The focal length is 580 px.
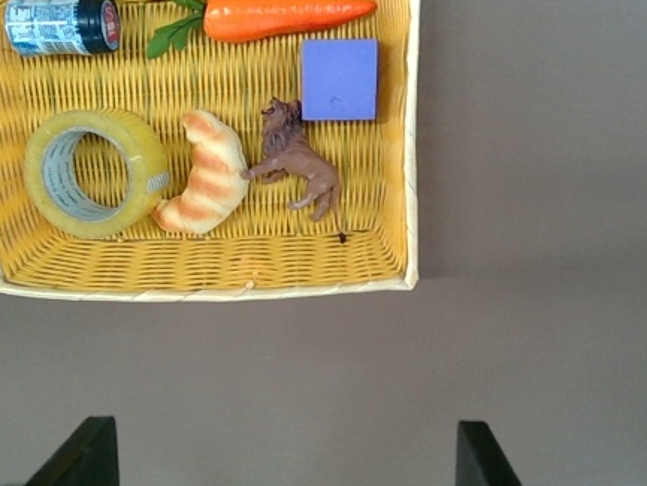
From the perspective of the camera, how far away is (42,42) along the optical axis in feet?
1.543

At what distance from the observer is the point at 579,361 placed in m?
0.592

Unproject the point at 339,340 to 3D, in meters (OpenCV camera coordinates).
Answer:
(0.017, 0.099, 0.598)

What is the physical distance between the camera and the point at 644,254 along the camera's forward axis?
1.813 ft

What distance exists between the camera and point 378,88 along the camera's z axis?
49.3 centimetres

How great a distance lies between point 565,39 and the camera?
495mm

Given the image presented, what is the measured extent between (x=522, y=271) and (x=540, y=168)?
0.337ft

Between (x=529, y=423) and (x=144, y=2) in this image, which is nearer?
(x=144, y=2)

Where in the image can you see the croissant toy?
[203, 174]

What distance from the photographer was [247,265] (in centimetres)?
53.6

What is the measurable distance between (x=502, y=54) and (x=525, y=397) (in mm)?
349

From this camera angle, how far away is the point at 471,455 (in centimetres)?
13.2

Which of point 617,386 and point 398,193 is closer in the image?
point 398,193

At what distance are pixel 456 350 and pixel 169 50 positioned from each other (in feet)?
1.320

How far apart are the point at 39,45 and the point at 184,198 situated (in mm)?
172

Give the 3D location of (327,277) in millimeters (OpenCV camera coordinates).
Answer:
(4, 30, 516)

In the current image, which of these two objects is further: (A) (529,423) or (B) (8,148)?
(A) (529,423)

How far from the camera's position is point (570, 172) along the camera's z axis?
20.91 inches
